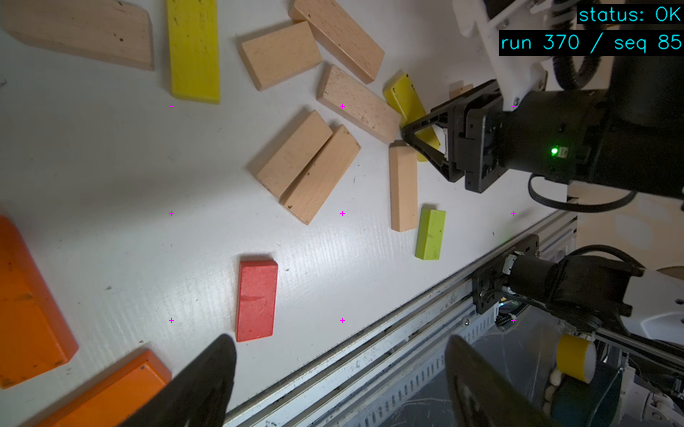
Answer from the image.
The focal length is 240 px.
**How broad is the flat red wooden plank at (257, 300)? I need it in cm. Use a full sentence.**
The estimated width of the flat red wooden plank at (257, 300) is 3.0 cm.

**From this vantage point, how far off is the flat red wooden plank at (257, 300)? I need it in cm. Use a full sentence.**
Seen from the camera, the flat red wooden plank at (257, 300) lies at a depth of 19.6 cm.

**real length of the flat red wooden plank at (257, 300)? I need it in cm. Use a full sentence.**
In real life, the flat red wooden plank at (257, 300) is about 6.3 cm long.

